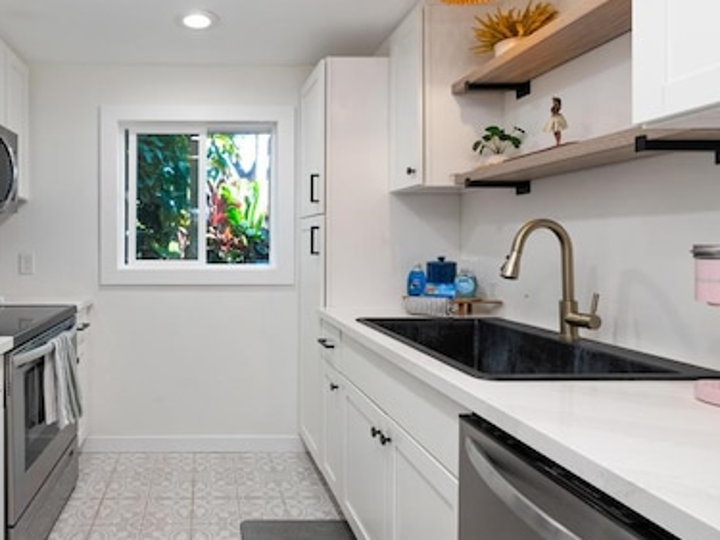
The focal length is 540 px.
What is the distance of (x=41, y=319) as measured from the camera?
1977 millimetres

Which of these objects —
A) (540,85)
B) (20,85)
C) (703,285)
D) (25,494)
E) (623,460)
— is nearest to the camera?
(623,460)

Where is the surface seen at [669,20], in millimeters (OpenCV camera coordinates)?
(592, -495, 1194)

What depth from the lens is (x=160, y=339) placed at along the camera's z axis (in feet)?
9.93

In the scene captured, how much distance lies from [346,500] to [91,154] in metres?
2.26

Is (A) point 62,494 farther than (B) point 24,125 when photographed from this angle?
No

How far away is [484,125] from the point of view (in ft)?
7.96

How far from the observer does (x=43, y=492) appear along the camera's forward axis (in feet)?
6.48

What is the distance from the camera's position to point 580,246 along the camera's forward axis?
78.6 inches

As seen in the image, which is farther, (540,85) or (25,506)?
(540,85)

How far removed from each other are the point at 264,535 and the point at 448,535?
1212 millimetres

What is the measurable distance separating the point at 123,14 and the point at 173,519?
2268mm

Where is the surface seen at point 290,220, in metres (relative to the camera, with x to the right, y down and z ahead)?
(-0.42, -0.29, 3.16)

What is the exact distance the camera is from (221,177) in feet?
10.6

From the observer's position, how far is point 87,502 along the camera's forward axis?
7.81 feet

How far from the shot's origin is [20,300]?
2.80 meters

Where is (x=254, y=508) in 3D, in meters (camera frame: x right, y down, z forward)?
(-0.50, 1.09, 2.48)

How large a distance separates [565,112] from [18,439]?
7.31ft

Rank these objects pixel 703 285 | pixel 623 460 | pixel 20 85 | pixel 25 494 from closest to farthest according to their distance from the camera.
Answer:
pixel 623 460 → pixel 703 285 → pixel 25 494 → pixel 20 85

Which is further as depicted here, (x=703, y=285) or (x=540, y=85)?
(x=540, y=85)

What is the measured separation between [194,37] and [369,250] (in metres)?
1.39

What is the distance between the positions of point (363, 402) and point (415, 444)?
0.49m

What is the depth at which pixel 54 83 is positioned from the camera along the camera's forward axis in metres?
2.83
